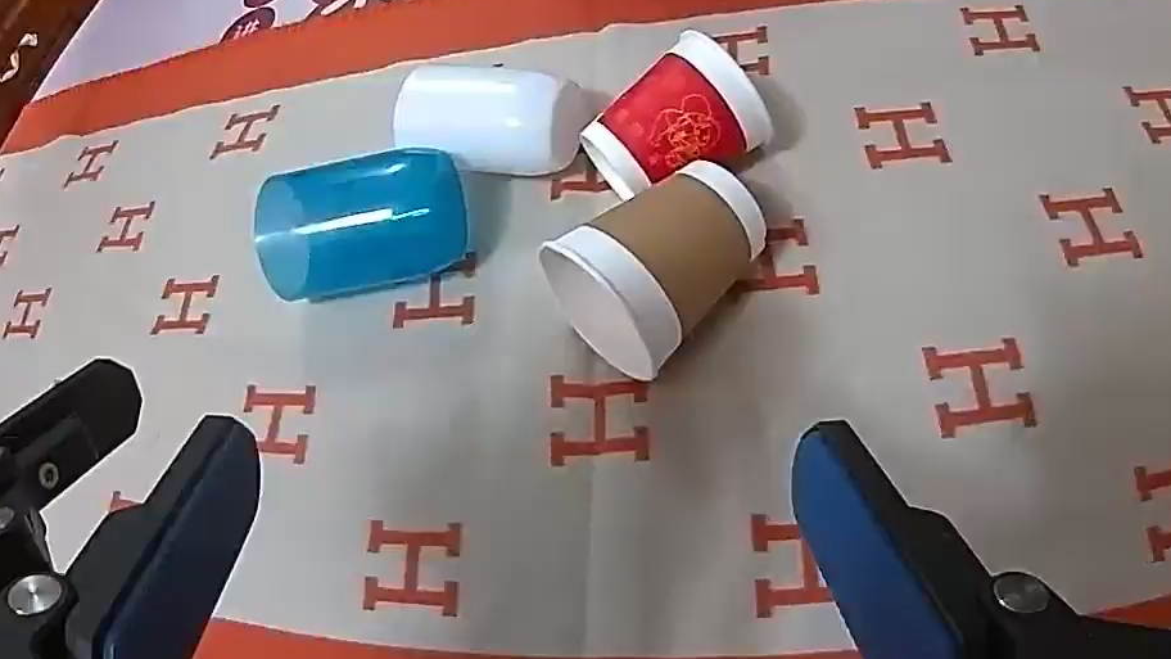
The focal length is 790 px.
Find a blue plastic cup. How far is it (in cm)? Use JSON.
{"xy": [372, 221], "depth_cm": 41.1}
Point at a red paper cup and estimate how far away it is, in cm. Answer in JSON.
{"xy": [693, 105], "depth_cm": 38.1}
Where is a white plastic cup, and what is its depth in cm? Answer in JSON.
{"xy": [493, 117], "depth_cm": 42.4}
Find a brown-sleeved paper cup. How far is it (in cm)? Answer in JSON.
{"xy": [636, 279], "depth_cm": 32.5}
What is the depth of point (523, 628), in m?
0.310
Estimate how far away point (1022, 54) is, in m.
0.411
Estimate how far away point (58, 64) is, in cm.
78.3
